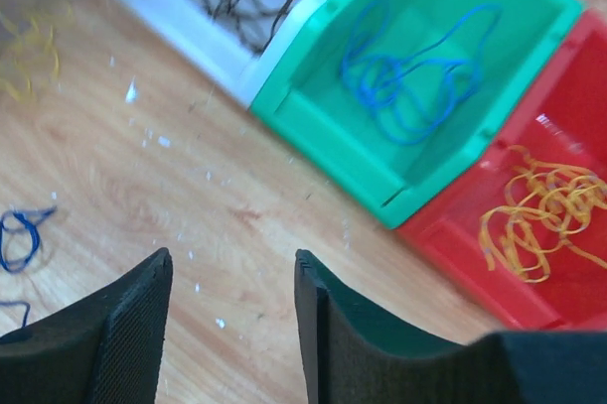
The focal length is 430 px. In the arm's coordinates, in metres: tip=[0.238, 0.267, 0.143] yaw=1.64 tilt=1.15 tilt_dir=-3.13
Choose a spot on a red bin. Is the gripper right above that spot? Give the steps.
Red bin: pixel (593, 118)
Spot straight below the gripper: (214, 290)
Error right in the picture: about 0.269 m
Error up in the picture: about 0.123 m
Picture right, in the arm's axes = (cos(yaw), sin(yaw)) = (cos(1.64), sin(1.64)) = (-0.069, 0.998)
Picture up, in the arm's axes = (-sin(yaw), cos(yaw)) = (-0.998, -0.069)
Move = error right * picture right + error up * picture up = 0.269 * (-0.069, 0.998) + 0.123 * (-0.998, -0.069) = (-0.141, 0.260) m
Target = tip + move = (0.238, 0.267) + (-0.141, 0.260) = (0.097, 0.527) m
Distance to move = sqrt((-0.141)^2 + 0.260^2) = 0.296 m
Lined up (within 0.02 m)? 0.296 >= 0.02, so no
